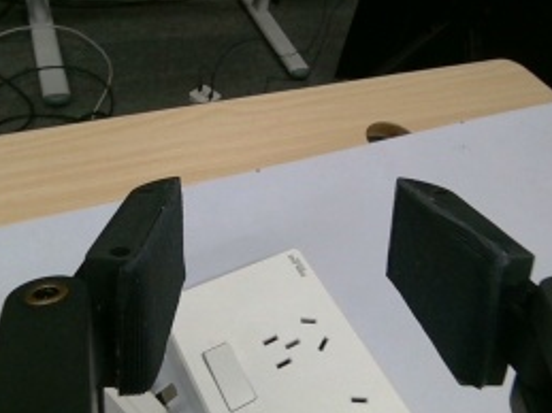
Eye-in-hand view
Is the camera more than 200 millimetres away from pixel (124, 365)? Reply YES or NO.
NO.
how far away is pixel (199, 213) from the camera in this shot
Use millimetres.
293 millimetres, roughly.
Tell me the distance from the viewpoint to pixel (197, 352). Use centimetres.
The camera is 21.1 centimetres from pixel (197, 352).
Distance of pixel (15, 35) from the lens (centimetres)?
Somewhere near 139.3 centimetres.
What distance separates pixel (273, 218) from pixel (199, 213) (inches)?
1.9 inches or so.
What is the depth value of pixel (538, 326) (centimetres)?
7.2 centimetres, roughly.
